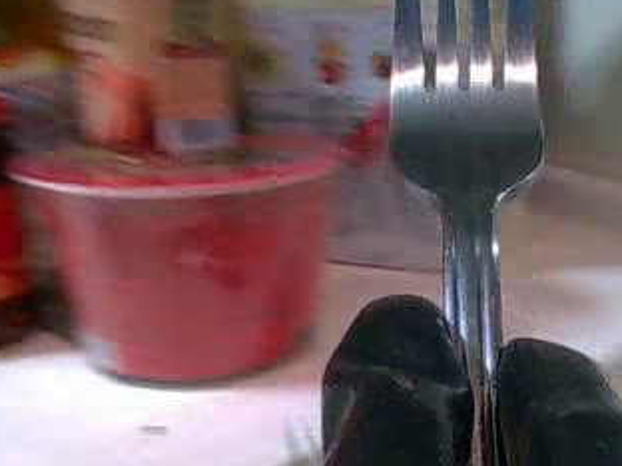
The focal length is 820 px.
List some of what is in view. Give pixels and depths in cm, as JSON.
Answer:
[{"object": "silver four-tined fork", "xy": [465, 110], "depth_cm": 12.6}]

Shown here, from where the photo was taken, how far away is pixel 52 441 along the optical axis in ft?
1.02

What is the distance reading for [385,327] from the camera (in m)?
0.09

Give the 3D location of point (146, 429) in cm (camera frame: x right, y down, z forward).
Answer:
(-6.2, 7.5, 31.5)

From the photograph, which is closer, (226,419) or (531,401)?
(531,401)

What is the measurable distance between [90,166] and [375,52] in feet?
0.53

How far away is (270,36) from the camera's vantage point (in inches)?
17.54

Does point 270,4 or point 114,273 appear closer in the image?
point 114,273

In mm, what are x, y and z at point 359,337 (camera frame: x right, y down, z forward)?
(6, 12, 95)

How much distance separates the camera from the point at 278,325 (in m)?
0.35

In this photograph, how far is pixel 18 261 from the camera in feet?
1.27

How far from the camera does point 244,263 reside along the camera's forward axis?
330 millimetres

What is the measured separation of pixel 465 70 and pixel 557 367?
64 mm

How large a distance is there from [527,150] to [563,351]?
0.04m

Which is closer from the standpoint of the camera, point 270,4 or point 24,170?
point 24,170

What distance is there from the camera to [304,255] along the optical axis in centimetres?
35.0

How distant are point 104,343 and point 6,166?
9.5cm

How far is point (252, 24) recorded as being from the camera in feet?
1.47
